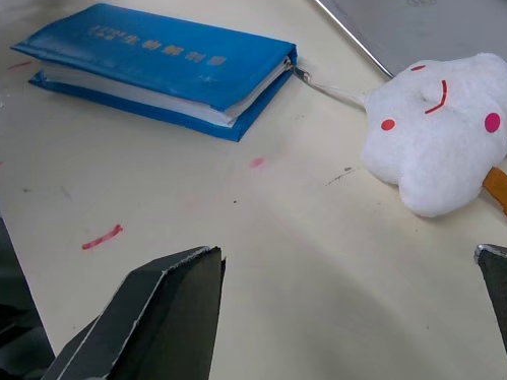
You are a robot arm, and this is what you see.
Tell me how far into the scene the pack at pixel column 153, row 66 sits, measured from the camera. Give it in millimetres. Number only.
248
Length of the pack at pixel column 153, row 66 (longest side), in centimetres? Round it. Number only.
18
